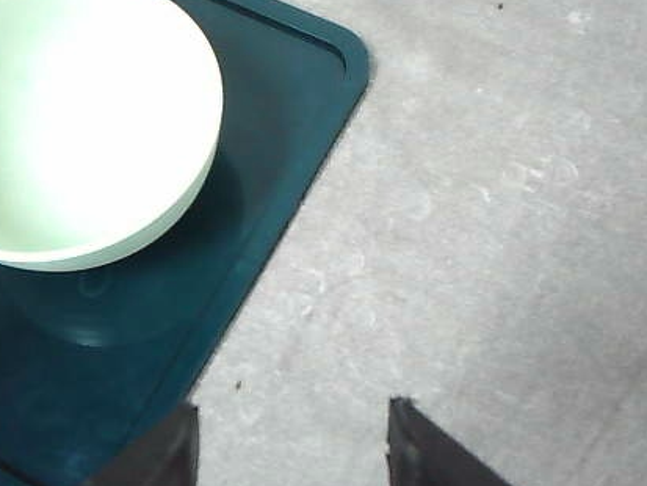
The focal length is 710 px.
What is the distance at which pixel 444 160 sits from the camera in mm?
344

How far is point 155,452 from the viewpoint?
10.1 cm

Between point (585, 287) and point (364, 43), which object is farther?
point (364, 43)

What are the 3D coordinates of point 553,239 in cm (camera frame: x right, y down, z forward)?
(10.5, -0.2, 33.0)

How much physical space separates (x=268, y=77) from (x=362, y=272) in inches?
4.45

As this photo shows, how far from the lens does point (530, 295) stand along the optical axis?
0.319 metres

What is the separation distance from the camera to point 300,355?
306mm

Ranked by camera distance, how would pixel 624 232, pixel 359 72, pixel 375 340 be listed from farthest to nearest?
1. pixel 359 72
2. pixel 624 232
3. pixel 375 340

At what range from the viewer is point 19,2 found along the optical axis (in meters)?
0.301

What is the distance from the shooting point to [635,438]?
0.971ft

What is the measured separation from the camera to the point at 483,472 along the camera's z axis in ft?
0.319

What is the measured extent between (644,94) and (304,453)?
0.241 metres

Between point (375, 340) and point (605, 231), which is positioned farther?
point (605, 231)

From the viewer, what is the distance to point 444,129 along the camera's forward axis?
1.152 feet

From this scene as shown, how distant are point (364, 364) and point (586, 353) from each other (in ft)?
0.312

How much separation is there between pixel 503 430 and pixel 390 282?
78 mm

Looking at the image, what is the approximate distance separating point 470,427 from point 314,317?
80mm

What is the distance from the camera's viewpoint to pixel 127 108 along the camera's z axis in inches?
13.15

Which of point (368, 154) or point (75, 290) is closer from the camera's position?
point (75, 290)

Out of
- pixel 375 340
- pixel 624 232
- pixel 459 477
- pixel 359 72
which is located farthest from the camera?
pixel 359 72

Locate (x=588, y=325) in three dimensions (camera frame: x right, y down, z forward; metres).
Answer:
(0.115, 0.036, 0.314)

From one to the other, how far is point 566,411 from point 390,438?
0.680 ft

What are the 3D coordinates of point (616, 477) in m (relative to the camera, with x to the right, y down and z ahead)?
(0.117, 0.094, 0.290)
